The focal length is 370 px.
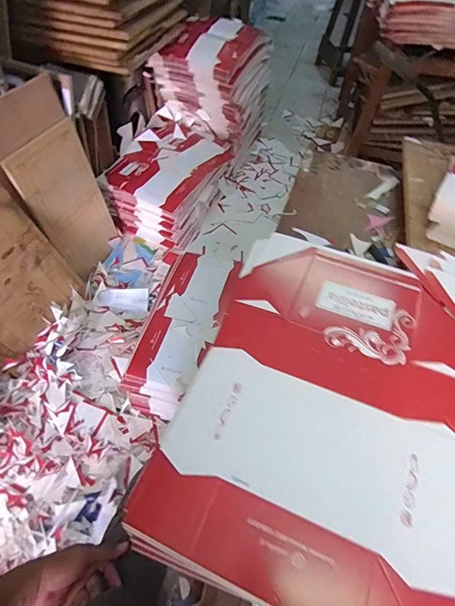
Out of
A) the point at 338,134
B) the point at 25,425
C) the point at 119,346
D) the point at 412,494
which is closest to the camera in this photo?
the point at 412,494

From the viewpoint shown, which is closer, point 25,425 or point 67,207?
point 25,425

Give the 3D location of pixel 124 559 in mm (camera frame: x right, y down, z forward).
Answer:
(-149, 373, 532)

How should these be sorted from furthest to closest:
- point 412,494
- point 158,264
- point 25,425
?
point 158,264
point 25,425
point 412,494

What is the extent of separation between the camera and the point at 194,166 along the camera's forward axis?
1.682 meters

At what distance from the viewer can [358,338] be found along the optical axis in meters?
0.418

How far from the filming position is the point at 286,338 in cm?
42.2

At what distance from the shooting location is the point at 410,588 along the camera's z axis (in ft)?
0.953

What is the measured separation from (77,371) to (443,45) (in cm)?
191.0

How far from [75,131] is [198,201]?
0.570m

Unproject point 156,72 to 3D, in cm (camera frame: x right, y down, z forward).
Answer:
(-33.0, -107.1, 170.3)

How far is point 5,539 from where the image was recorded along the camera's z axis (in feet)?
3.227

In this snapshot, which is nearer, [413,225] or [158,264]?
[413,225]

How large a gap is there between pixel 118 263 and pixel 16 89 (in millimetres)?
704

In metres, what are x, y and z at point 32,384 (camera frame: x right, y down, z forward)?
(-0.640, 0.266, 1.202)

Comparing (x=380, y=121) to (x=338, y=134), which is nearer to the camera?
(x=380, y=121)

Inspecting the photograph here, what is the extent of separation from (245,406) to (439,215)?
18.86 inches

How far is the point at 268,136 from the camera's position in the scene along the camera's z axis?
7.784 feet

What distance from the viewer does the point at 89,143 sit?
140.1 centimetres

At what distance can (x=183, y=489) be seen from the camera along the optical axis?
0.337 meters

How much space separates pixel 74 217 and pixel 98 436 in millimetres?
815

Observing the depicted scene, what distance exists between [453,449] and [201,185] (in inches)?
58.97

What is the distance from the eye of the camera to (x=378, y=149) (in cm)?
188.2
